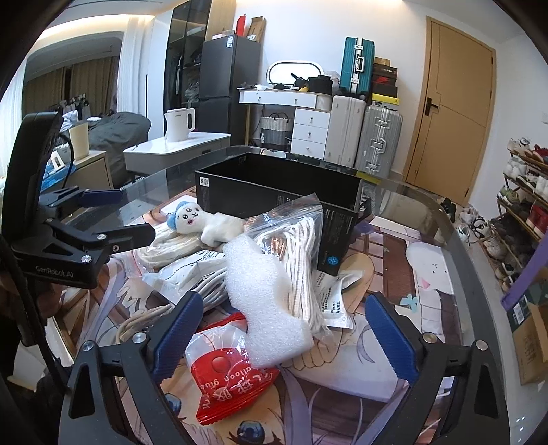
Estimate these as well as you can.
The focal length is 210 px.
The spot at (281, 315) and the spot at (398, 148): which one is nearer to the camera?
spot at (281, 315)
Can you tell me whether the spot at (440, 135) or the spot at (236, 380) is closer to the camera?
spot at (236, 380)
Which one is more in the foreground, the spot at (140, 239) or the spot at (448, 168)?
spot at (140, 239)
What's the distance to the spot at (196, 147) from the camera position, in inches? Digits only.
41.6
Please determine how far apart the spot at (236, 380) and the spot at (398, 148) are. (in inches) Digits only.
97.1
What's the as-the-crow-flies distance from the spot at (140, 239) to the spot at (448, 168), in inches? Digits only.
104.8
